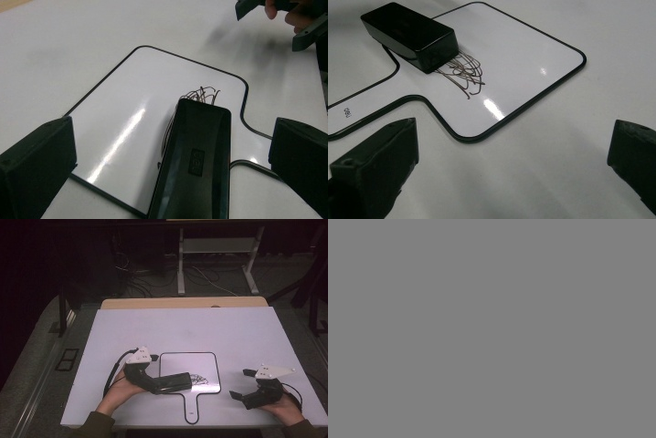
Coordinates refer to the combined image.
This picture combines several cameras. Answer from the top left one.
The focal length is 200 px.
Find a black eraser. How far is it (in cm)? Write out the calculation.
Position in the image: (194, 161)
Opposite edges: (163, 159), (228, 162)
Size in the image = √((228 - 163)² + (162 - 159)²) = 65 px
Physical size ≈ 5.0 cm
Distance from the camera = focal length × physical size / size in the image = 200 × 5.0 / 65 = 15.4 cm
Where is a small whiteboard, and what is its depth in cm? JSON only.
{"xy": [143, 86], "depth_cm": 23.6}
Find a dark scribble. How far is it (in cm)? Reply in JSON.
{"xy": [201, 94], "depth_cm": 23.5}
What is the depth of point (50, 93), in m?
0.22
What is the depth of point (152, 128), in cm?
19.8
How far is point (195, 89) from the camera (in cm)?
24.0
